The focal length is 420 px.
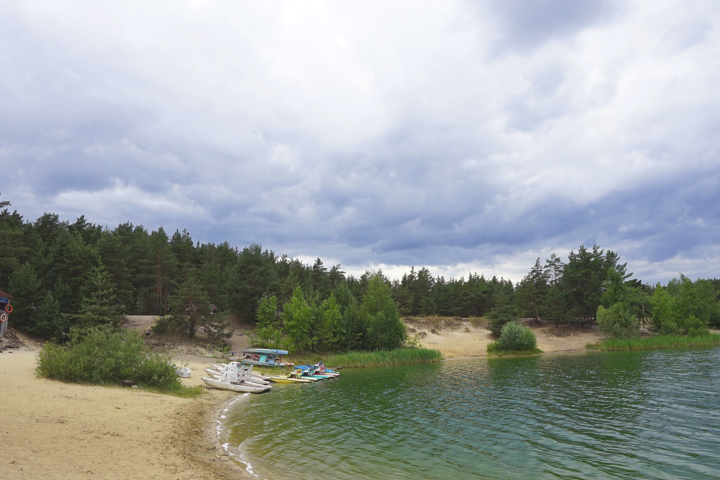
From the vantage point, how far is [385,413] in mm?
24436

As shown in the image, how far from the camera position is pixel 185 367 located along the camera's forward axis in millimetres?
35026

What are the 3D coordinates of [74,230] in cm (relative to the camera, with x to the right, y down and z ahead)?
(-4662, -125, 6868)

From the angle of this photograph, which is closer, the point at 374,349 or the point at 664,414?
the point at 664,414

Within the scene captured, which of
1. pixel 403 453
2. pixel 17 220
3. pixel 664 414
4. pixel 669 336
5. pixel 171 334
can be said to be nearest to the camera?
pixel 403 453

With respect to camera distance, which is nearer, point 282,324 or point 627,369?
point 627,369

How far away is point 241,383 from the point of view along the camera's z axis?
113ft

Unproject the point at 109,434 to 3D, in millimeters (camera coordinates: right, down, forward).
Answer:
(-9294, 7246, 15237)

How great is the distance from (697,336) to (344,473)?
80.3 meters

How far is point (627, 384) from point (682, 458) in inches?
798

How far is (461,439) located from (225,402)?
1708cm

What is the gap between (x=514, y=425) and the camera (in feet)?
67.7

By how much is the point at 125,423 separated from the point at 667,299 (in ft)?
302

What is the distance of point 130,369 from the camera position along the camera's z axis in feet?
89.6

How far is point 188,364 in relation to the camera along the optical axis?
43160mm

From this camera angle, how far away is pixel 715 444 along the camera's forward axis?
1633 cm

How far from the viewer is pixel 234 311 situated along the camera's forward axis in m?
72.5

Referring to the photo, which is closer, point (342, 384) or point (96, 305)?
point (342, 384)

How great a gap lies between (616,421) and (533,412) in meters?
4.22

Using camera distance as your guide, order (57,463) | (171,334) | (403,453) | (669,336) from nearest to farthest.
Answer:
(57,463)
(403,453)
(171,334)
(669,336)

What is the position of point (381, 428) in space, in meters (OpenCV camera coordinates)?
(1.06, 9.54, 20.58)

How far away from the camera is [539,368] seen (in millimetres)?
46506

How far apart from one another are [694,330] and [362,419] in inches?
3033
